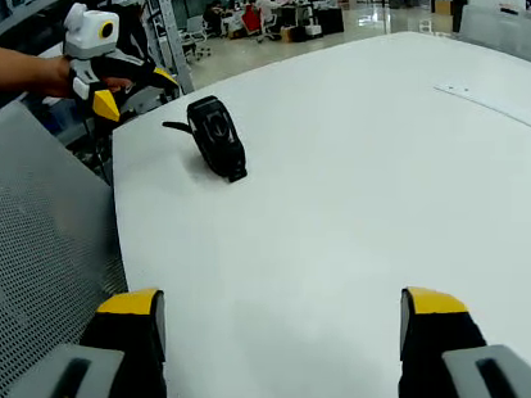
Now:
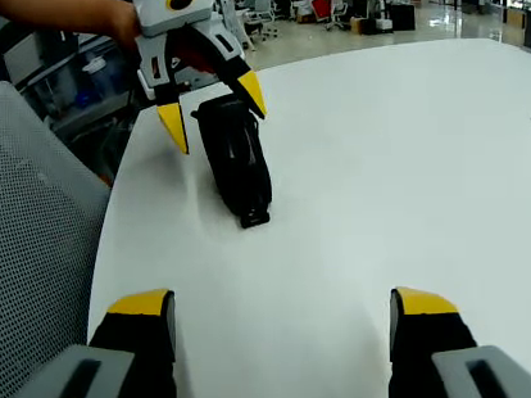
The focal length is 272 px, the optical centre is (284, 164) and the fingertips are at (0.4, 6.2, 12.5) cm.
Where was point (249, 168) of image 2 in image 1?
[230, 145]
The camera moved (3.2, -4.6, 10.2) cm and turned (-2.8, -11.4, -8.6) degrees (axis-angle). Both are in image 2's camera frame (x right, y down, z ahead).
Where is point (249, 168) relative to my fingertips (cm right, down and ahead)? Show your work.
Same point in image 1: (230, 145)
Lens distortion: small
With the camera's turn undone = (230, 145) rotated by (2.8, 11.4, 8.6) degrees = (289, 128)
Parallax in x = 289 − 249 = 40 px
Pixels from centre = 289 − 284 = 5 px
Depth = (focal length × move right − pixels from centre × move ahead) / parallax = (272 × 3.2 − 5 × 10.2) / 40 = (870.4 − 51) / 40 = 819.4 / 40 = 20.5 cm
Right of the camera = (x − centre x) × depth / focal length = (249 − 284) × 20.5 / 272 = -2.6 cm
Down from the camera = (y − centre y) × depth / focal length = (168 − 164) × 20.5 / 272 = 0.3 cm
From the fingertips = (right, down, depth) − fingertips = (-2.6, 0.3, 20.5) − (0.4, 6.2, 12.5) = (-3.0, -5.9, 8.0) cm
Between the fingers? no
